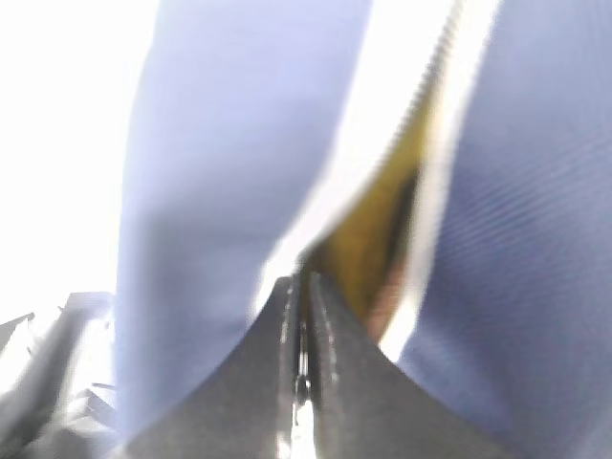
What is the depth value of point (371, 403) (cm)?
About 6.8 cm.
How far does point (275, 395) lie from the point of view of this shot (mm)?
About 70 mm.
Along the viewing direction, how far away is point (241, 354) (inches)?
About 3.3 in.
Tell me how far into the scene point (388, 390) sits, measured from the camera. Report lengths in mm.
About 71 mm.
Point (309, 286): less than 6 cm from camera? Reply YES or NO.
NO.
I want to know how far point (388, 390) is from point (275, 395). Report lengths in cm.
About 1.7 cm.
